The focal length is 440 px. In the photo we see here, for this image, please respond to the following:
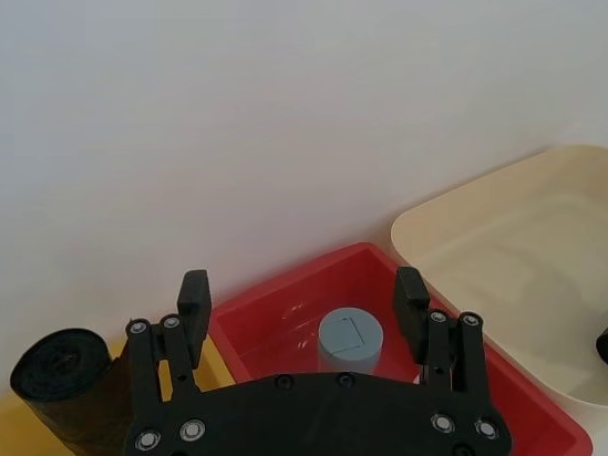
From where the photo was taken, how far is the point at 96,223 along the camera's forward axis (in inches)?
11.24

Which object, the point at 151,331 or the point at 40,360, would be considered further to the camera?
the point at 40,360

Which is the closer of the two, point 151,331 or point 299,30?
point 151,331

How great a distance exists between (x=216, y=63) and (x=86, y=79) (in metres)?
0.080

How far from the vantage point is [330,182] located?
40.0 centimetres

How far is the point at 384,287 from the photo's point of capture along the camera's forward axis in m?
0.433

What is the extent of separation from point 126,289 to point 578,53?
1.781ft

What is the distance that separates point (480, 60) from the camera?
1.396 feet

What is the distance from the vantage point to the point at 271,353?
409mm

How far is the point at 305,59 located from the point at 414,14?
106 mm

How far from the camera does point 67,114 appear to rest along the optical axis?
0.244 meters

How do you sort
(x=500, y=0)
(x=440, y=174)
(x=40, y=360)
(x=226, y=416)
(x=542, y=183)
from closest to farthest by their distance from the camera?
(x=226, y=416), (x=40, y=360), (x=500, y=0), (x=440, y=174), (x=542, y=183)

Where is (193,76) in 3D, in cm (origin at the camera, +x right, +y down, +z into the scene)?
(-7.0, -9.6, 27.7)

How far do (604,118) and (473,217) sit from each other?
0.886 feet

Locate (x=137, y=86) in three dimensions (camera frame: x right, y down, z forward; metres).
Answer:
(-0.100, -0.085, 0.260)

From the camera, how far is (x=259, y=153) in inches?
13.32

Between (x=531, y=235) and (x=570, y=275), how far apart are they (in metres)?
0.077

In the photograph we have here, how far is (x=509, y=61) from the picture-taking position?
45.0cm

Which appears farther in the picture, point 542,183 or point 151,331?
point 542,183

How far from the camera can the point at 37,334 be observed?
29.7 centimetres

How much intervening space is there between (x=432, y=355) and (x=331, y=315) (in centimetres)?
21.5

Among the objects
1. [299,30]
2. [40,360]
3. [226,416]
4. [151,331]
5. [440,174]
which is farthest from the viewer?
[440,174]

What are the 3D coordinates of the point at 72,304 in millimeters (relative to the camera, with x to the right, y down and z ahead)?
(-164, 54, 302)
